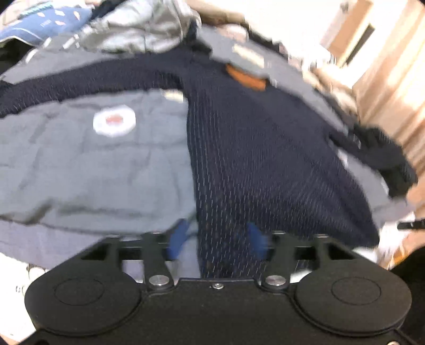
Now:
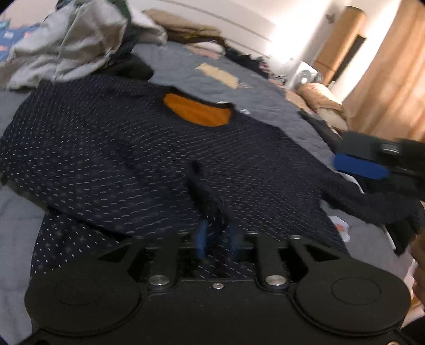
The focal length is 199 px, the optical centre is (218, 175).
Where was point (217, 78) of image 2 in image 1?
[248, 58]
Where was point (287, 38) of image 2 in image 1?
[303, 24]
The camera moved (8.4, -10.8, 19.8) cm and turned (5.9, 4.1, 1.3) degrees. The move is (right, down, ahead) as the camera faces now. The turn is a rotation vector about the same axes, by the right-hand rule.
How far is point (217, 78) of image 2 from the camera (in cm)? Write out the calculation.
In image 1: (248, 58)
Lens distortion: too large to triangulate
Estimated depth ~ 78.1 cm
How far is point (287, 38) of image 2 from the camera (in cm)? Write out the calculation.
In image 1: (303, 24)
Lens distortion: too large to triangulate
Estimated depth ~ 149.8 cm
